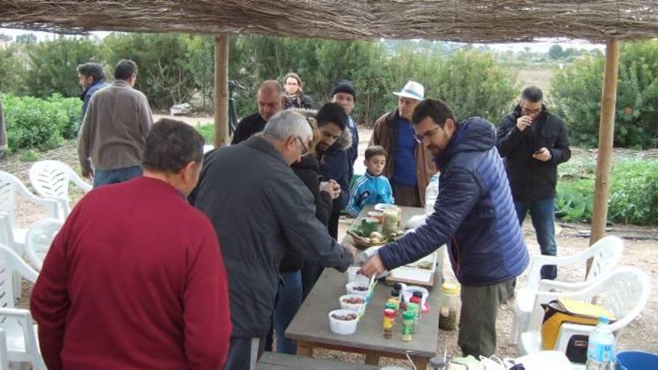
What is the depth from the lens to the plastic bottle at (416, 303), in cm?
277.5
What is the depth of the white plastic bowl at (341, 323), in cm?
253.5
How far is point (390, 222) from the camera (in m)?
4.027
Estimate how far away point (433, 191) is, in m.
4.867
